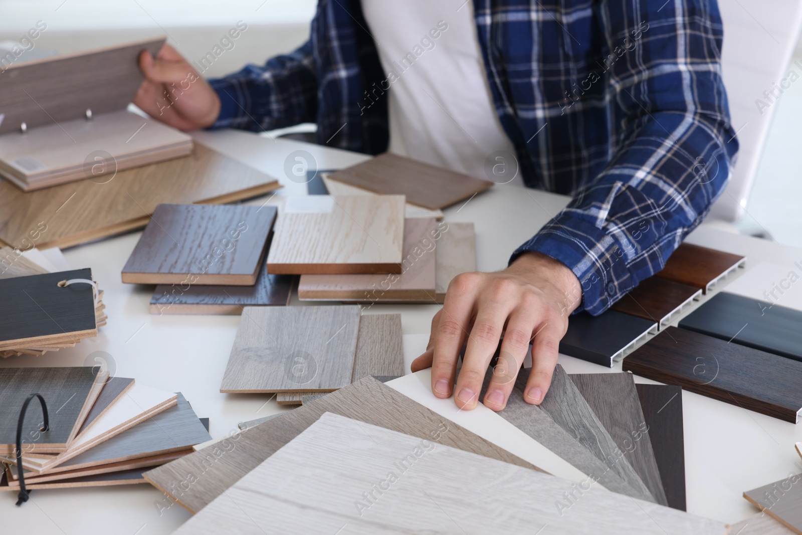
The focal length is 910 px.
Weighing the spot at pixel (183, 215) against the whitewashed wood sample seen at (292, 350) for camera distance, the nearer is the whitewashed wood sample seen at (292, 350).
Along the camera's viewing axis, the spot at pixel (765, 398) is 77.1 cm out.
The photo places the spot at pixel (175, 370) at a depth of 83.8 cm.
Relative to the camera, the spot at pixel (148, 338) sits at a depth of 88.2 cm.
The spot at pixel (175, 370) and the spot at pixel (765, 398) are 52.2 cm apart.
Between the whitewashed wood sample seen at (292, 350) and the spot at pixel (148, 338), the distance is 15.6 cm.
